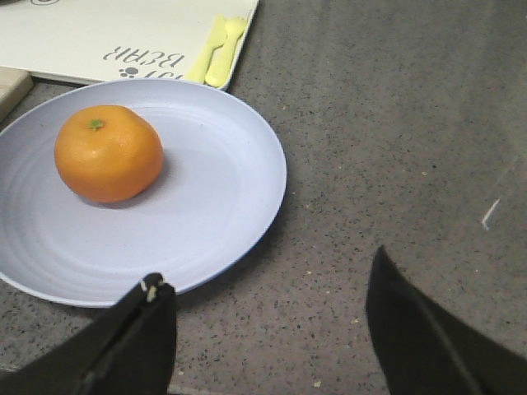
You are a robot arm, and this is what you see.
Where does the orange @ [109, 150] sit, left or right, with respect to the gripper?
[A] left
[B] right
A

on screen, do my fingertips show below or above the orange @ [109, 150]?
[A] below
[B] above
A

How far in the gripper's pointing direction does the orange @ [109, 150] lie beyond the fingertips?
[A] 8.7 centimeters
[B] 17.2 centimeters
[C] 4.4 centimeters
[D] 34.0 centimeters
B

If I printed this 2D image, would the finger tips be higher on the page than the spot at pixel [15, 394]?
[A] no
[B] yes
B

